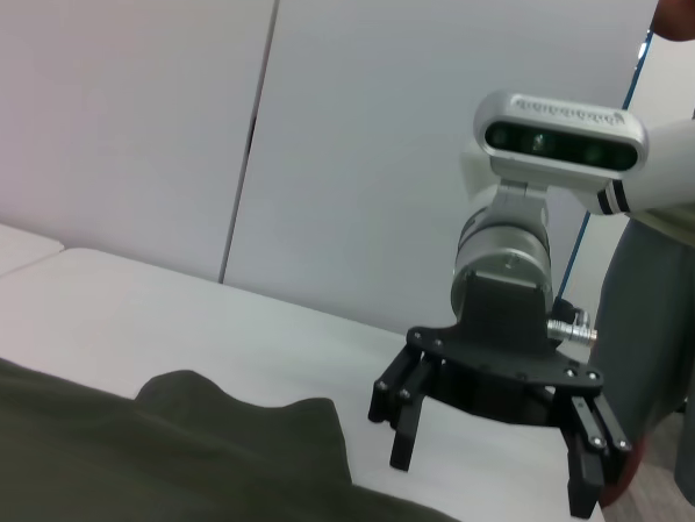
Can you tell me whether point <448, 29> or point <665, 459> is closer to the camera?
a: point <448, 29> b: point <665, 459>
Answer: a
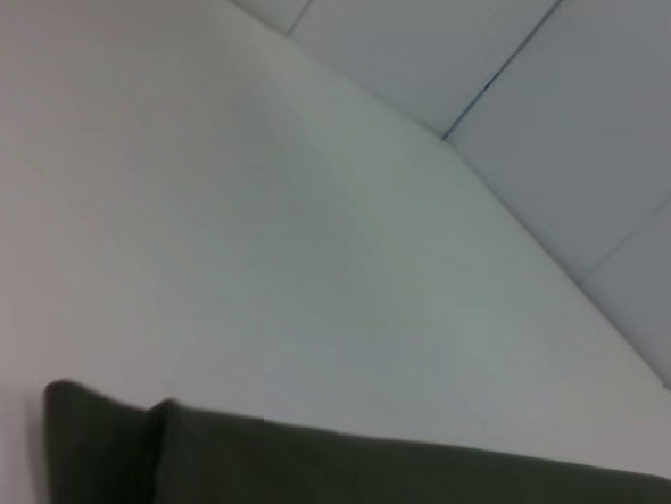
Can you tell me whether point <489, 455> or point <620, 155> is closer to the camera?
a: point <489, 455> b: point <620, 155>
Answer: a
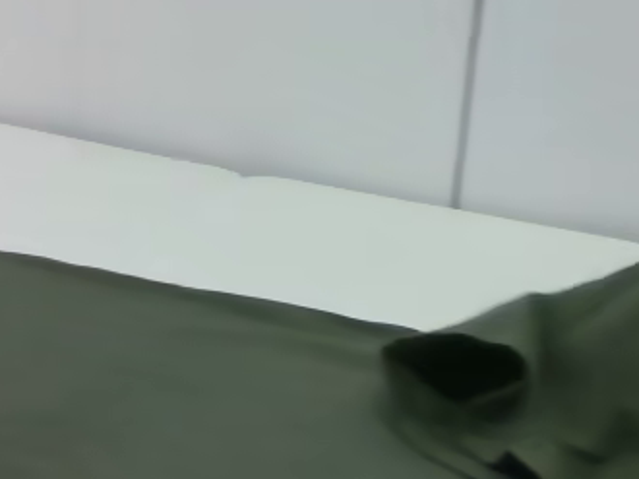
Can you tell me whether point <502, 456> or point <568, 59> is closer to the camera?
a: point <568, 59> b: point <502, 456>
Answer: b
